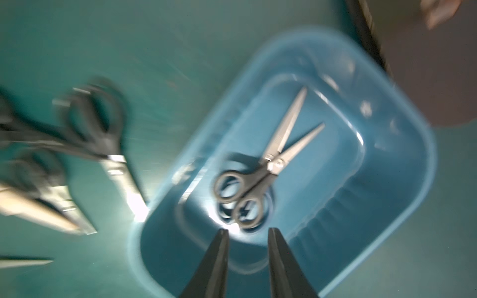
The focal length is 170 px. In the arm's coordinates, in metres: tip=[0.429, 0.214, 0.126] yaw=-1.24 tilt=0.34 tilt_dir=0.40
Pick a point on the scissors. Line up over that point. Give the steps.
Scissors: pixel (256, 182)
Going straight down, the gripper lands at: (244, 186)
Error right in the picture ~ 0.013 m
Error up in the picture ~ 0.004 m
Picture right, in the arm's axes = (cos(yaw), sin(yaw)) = (cos(-1.24), sin(-1.24)) = (0.325, -0.946)
Picture up, in the arm's axes = (-sin(yaw), cos(yaw)) = (0.946, 0.325)
Move = error right * picture right + error up * picture up = 0.013 * (0.325, -0.946) + 0.004 * (0.946, 0.325) = (0.008, -0.011) m
Goal = tip + move = (0.429, 0.214) + (0.008, -0.011) = (0.437, 0.203) m
Distance to move = sqrt(0.008**2 + (-0.011)**2) = 0.014 m
Lined up before moving (within 0.02 m)? 0.014 < 0.02, so yes
